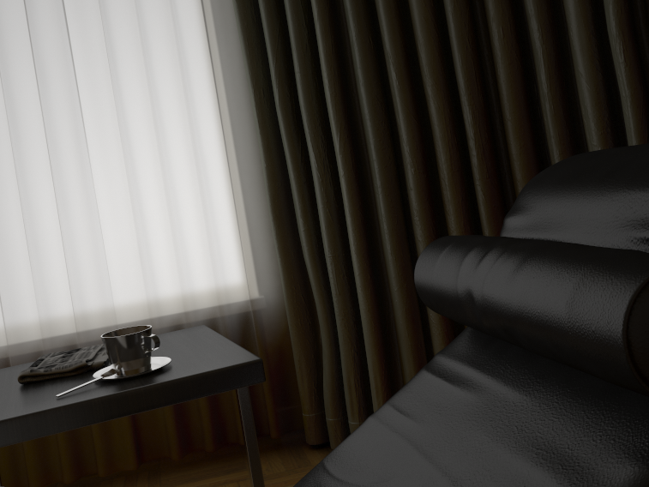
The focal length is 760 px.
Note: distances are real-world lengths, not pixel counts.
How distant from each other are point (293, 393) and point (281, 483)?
358mm

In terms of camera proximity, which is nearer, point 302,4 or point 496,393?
point 496,393

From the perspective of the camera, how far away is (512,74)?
6.31 ft

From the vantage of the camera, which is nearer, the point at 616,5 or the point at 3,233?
the point at 616,5

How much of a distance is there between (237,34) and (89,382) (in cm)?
138

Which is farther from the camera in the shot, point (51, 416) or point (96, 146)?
point (96, 146)

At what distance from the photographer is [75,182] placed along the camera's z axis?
2.30 metres

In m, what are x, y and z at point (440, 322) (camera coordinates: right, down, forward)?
(0.31, 0.21, 2.07)

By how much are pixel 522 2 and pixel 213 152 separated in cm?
104

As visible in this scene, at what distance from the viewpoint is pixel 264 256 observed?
2.44 metres

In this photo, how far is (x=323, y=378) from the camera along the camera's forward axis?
2.33 m

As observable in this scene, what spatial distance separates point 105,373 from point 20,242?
1.07 m

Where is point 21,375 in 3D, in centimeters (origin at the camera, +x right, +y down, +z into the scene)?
(-60, 26, 149)

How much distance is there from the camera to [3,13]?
224cm

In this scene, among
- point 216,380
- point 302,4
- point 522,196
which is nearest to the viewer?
point 522,196

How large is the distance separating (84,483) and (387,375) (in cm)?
105

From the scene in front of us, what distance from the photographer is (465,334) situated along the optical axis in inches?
47.7

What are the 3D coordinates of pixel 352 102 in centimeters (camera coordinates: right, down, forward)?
(8, -41, 217)

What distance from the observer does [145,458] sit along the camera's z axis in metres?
2.42

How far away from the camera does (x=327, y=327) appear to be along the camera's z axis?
2.31 m

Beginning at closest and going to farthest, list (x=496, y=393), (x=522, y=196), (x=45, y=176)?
(x=496, y=393) → (x=522, y=196) → (x=45, y=176)

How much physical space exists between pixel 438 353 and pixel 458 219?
33.7 inches

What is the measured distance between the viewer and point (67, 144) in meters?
2.29
